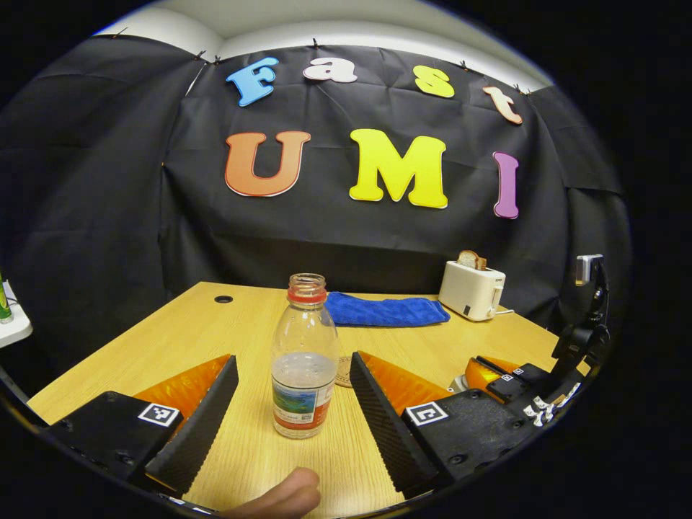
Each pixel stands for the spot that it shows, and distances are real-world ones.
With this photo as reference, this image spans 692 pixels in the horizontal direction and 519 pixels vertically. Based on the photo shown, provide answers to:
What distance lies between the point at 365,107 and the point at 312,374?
88.6cm

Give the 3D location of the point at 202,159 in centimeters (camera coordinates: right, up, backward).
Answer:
(-47.2, 40.2, -60.2)

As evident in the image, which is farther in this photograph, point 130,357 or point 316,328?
point 130,357

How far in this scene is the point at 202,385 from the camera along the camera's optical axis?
8.7 centimetres

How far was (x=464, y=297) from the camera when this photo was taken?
60.4cm

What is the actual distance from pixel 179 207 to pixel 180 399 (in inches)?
31.00

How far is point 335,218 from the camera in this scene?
0.69m

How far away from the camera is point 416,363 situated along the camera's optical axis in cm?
35.8

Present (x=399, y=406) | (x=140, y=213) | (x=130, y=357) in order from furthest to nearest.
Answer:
(x=140, y=213)
(x=130, y=357)
(x=399, y=406)

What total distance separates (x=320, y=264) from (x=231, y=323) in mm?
355

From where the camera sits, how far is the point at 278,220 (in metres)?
0.67

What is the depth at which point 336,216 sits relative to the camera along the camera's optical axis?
0.69 metres

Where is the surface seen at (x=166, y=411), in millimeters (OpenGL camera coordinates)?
(-68, -72, -50)

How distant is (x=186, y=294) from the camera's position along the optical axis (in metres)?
0.51

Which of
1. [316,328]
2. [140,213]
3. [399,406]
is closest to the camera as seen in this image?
[399,406]

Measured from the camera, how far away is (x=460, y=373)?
32.3 cm

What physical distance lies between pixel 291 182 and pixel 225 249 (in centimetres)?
32.9

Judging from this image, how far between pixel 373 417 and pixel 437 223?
730 mm

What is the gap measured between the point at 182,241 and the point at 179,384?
29.17 inches

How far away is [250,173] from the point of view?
64.6 centimetres

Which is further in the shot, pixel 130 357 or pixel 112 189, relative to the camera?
pixel 112 189

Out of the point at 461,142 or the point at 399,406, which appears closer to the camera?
the point at 399,406

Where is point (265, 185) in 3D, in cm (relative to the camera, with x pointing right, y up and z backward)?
(-24.6, 27.0, -65.6)
